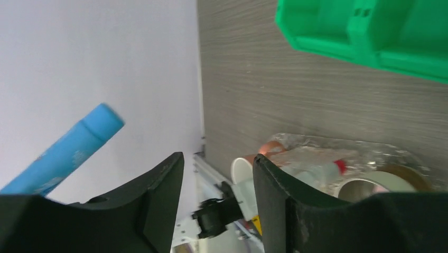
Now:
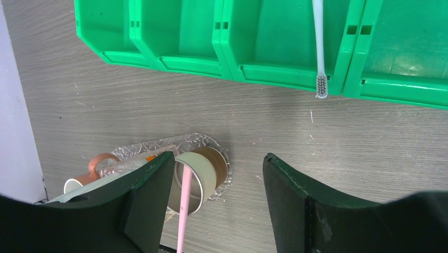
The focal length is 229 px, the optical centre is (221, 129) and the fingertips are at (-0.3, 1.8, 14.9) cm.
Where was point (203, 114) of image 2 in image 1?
[411, 126]
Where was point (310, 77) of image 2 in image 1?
out of view
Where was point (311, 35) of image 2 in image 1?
out of view
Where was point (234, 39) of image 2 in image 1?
out of view
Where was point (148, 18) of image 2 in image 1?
[383, 4]
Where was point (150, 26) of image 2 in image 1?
[381, 15]
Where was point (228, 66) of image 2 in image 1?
out of view
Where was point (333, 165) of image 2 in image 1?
out of view
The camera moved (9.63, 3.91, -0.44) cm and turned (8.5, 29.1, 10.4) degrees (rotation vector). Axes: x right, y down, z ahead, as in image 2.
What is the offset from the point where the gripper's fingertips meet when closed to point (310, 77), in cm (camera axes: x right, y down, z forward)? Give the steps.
In image 1: out of view, so can't triangulate
Depth by eye ≈ 23.2 cm
Right of the camera = (x − centre x) × depth / focal length = (310 − 221) × 23.2 / 229 = 9.0 cm
Down from the camera = (y − centre y) × depth / focal length = (77 − 129) × 23.2 / 229 = -5.3 cm
Offset = (right, down, depth) − fingertips = (9.0, -5.3, 23.2) − (-0.3, 1.8, 14.9) = (9.3, -7.1, 8.3) cm
Between the fingers? no
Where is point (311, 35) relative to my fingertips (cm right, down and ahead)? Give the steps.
In image 1: out of view, so can't triangulate
Depth by eye ≈ 26.0 cm
Right of the camera ≈ 10.3 cm
Down from the camera ≈ -10.8 cm
Offset = (right, down, depth) − fingertips = (10.3, -10.8, 26.0) − (-0.3, 1.8, 14.9) = (10.6, -12.6, 11.1) cm
Between the fingers? no
